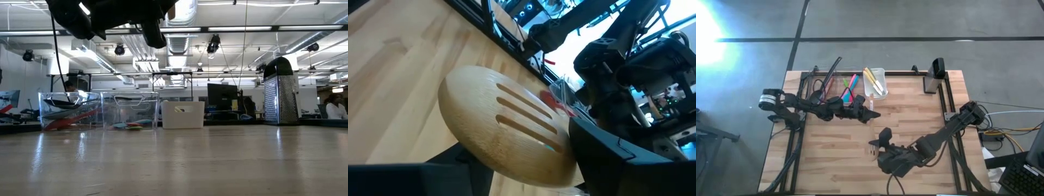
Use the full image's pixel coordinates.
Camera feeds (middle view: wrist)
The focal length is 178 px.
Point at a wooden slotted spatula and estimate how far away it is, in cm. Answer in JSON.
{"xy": [505, 125], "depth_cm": 7.3}
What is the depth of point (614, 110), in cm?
22.9
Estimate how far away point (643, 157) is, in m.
0.062
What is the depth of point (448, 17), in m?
0.451
